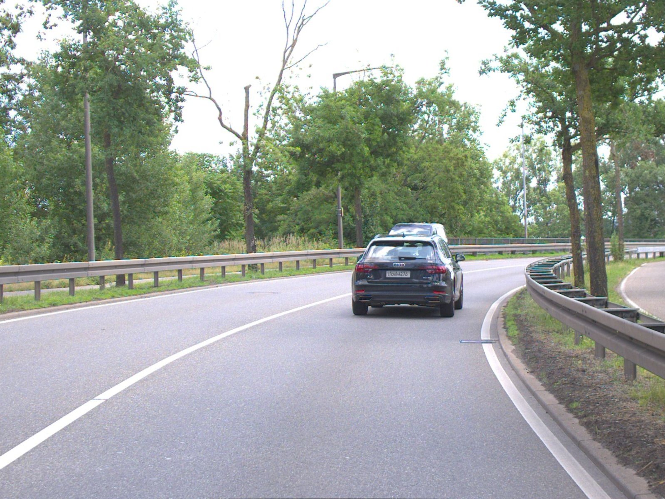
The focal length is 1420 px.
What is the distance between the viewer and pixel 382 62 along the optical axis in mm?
55823

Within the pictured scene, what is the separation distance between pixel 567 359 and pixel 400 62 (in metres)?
41.6

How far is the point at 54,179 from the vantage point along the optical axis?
47.8m

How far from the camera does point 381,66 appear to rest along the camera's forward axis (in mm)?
55855

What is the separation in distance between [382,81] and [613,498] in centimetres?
4830

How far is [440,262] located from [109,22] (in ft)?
43.9

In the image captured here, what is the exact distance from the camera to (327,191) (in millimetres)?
68715

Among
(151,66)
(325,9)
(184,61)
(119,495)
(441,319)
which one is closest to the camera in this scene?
(119,495)

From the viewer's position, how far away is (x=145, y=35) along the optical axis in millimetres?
34149

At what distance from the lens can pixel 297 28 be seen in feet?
150

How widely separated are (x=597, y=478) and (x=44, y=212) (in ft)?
132

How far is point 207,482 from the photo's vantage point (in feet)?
27.7

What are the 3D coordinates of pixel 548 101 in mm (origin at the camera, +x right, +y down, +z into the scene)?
(4782, -3243, 31513)

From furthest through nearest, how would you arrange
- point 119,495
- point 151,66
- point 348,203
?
1. point 348,203
2. point 151,66
3. point 119,495

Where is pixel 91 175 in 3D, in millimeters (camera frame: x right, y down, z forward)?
(-8010, -2451, 47220)

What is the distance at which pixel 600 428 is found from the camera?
10.3 meters

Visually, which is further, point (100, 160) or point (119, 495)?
point (100, 160)

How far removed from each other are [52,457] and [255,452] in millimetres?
1344

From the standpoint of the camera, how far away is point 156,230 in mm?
47999

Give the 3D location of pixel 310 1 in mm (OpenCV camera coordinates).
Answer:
(-696, -7863, 45462)

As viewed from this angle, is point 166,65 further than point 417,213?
No

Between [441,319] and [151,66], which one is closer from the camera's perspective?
[441,319]

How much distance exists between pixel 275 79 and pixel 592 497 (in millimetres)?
37476
